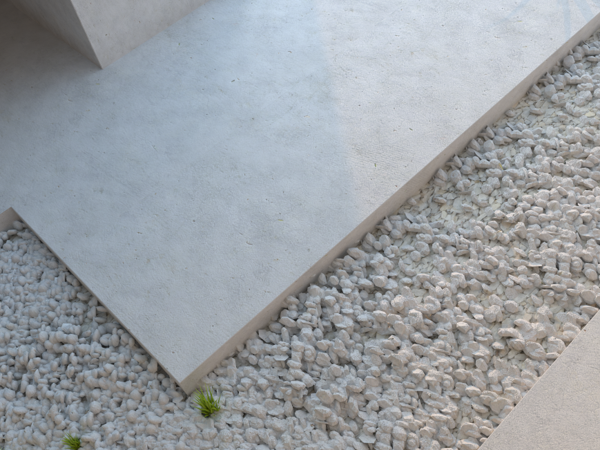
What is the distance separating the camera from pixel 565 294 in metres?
2.13

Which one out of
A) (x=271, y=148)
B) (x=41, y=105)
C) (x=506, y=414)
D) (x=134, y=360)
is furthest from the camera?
(x=41, y=105)

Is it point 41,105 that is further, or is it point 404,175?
point 41,105

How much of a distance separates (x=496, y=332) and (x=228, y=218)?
1090 millimetres

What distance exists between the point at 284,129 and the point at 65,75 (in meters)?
1.23

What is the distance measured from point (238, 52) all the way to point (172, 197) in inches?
36.7

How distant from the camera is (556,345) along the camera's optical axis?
6.61 ft

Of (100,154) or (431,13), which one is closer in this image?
(100,154)

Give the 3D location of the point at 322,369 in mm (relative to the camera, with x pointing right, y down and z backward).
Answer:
(78, 493, -2049)

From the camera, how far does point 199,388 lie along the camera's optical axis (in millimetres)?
2093

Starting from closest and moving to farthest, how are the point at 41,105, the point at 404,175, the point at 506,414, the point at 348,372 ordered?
1. the point at 506,414
2. the point at 348,372
3. the point at 404,175
4. the point at 41,105

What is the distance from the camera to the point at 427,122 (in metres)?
2.62

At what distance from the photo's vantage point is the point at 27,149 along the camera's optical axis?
9.25 feet

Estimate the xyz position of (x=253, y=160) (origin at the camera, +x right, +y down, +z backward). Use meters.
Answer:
(-0.20, -0.27, -2.60)

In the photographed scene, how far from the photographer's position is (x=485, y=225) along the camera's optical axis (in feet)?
7.84

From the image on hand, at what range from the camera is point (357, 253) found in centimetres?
231

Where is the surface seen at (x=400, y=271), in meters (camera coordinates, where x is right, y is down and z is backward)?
(0.38, 0.18, -2.30)

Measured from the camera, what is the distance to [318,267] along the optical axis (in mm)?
2266

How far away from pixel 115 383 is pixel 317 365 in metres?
0.71

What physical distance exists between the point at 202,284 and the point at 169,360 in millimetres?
317

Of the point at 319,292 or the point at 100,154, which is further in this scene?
the point at 100,154

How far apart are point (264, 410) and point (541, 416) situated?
2.87ft

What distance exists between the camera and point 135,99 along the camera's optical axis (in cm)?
295
